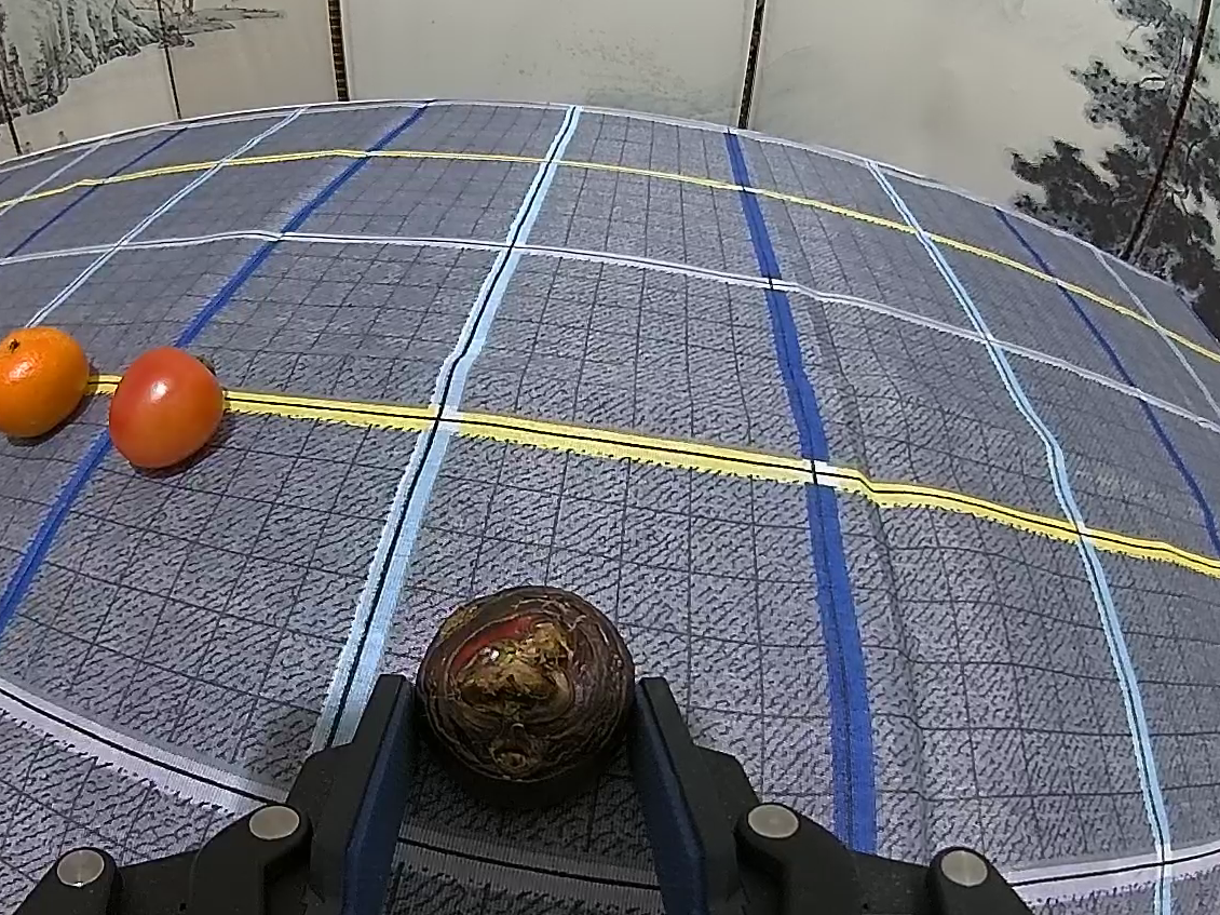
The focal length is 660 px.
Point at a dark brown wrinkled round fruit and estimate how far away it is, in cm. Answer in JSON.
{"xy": [526, 672], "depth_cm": 10.3}
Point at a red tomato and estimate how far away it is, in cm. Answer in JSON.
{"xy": [166, 409], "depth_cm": 15.3}
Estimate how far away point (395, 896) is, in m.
0.102
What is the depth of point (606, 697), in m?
0.106
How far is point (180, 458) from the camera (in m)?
0.163
